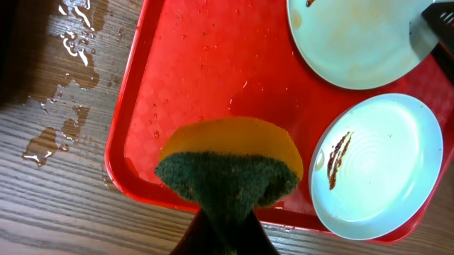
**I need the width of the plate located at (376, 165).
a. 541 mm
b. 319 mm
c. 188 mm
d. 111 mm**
c. 188 mm

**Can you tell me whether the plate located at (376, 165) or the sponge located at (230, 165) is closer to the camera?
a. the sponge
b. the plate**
a. the sponge

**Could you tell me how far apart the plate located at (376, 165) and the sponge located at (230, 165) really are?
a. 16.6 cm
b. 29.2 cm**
b. 29.2 cm

